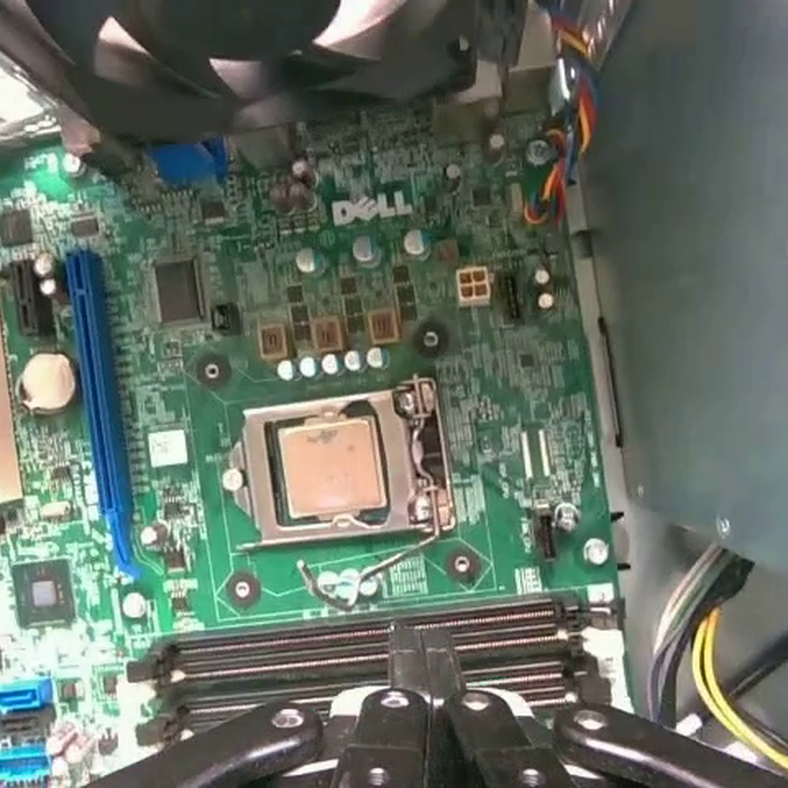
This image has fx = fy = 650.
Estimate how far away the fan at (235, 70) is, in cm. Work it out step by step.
Real size ≈ 9.7 cm
Edges: (25, 70), (475, 70)
Size in the image = 475 − 25 = 450 px
Depth = focal length × real size ÷ size in the image = 650 × 9.7 ÷ 450 = 14.0 cm
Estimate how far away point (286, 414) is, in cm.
21.4
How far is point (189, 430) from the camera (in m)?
0.222
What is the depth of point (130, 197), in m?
0.221
